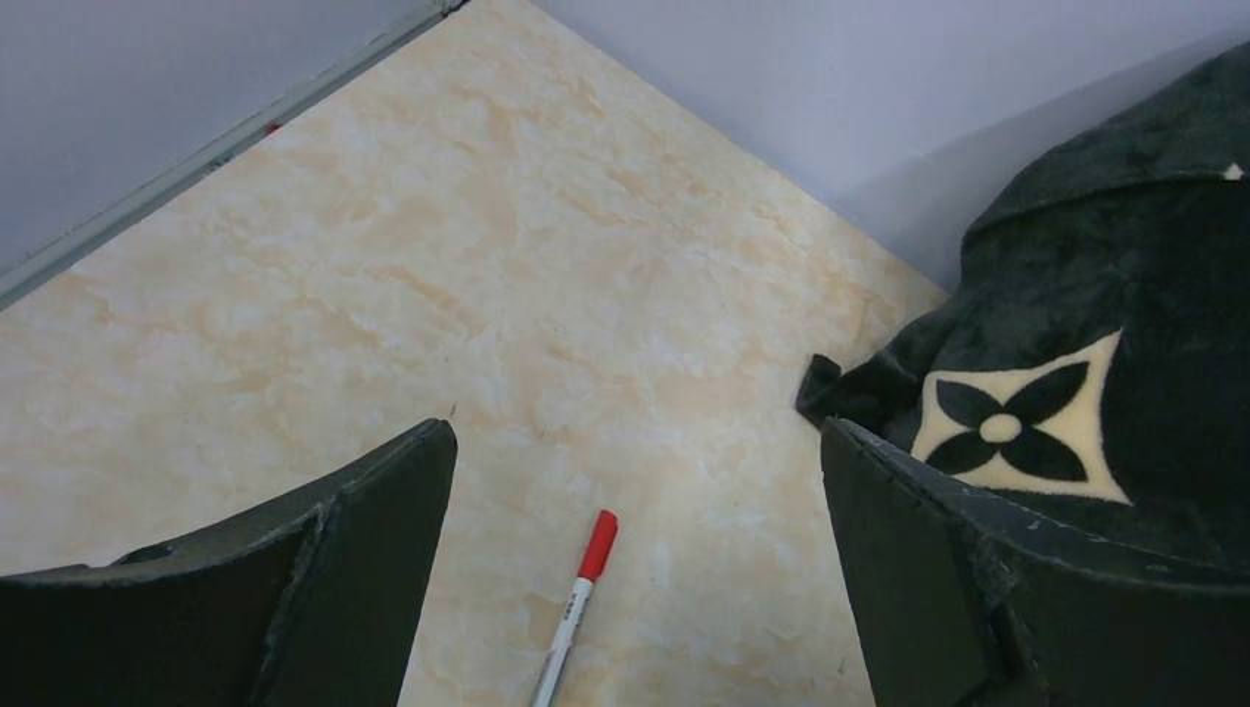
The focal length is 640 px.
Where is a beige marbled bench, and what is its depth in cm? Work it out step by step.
Position in the image: (442, 267)
Edge pixels: (51, 281), (794, 412)
Apparent span = sqrt((794 - 51)^2 + (412 - 281)^2) = 754 px
Physical span: about 46.3 cm
Distance = focal length * physical span / apparent span = 640 * 46.3 / 754 = 39.3 cm
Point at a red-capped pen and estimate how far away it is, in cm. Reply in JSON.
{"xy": [578, 601], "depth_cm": 34.9}
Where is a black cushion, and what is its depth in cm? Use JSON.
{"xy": [1134, 267], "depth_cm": 39.4}
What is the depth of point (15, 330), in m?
0.317
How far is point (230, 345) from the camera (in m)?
0.352
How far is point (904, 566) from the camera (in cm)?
10.3
